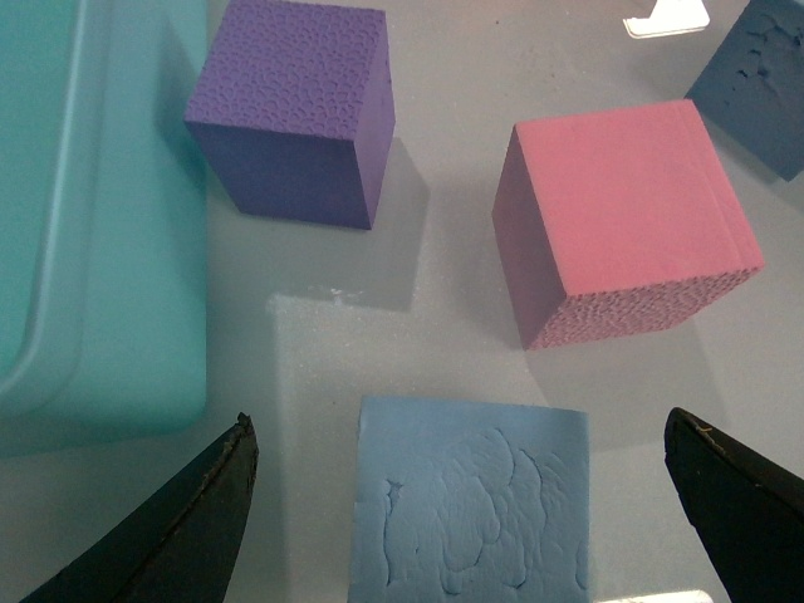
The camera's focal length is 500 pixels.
Does the straight-line distance between the gripper's fingertips and the block @ column 623, row 231 exceed 35 millimetres? -> Yes
For the block @ column 623, row 231 to end up at the teal bin @ column 104, row 200, does it shift right or left? -> Left
Does the gripper undershoot the teal bin @ column 104, row 200 with its fingertips when it advances 81 millimetres in its pointing direction? -> No
